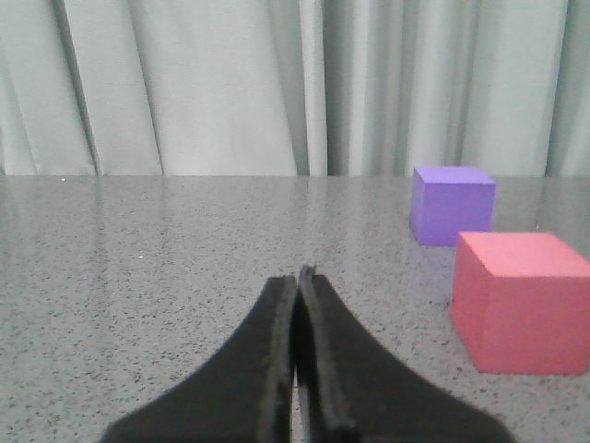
the point at column 434, row 257/the point at column 37, row 161 farther from lens: point at column 37, row 161
the point at column 347, row 118 depth (from camera) (cm): 66.0
range to the point at column 494, row 57 (cm): 61.9
depth reading for the point at column 473, row 75 (cm): 64.9
true distance the point at column 434, row 257 to the point at column 37, row 161 (cm): 56.9
distant one of the point at column 442, row 367, the point at column 493, row 230: point at column 493, row 230
